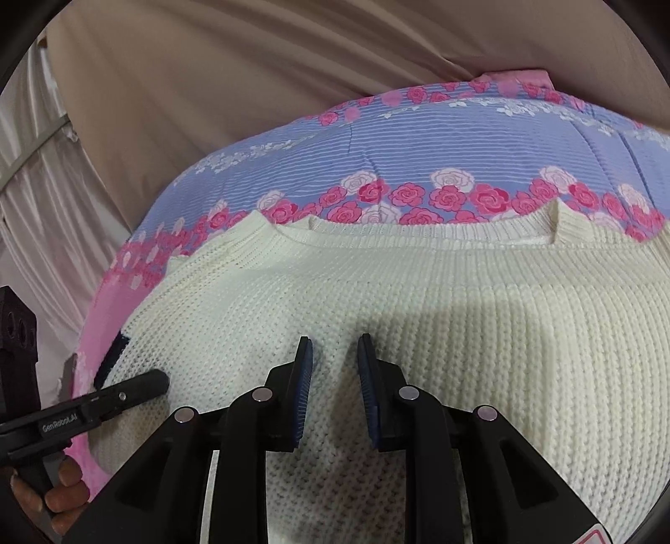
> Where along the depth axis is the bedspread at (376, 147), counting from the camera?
The distance between the lens and the bedspread at (376, 147) is 24.5 centimeters.
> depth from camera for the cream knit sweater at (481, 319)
From the lens, the cream knit sweater at (481, 319) is about 10.2 centimeters away.
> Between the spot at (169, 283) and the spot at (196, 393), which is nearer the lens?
Measured from the camera, the closer of the spot at (196, 393) and the spot at (169, 283) is the spot at (196, 393).
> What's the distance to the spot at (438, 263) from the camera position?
In camera coordinates, the spot at (438, 263) has a depth of 13.8 centimeters.
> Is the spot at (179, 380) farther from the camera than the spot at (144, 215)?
No
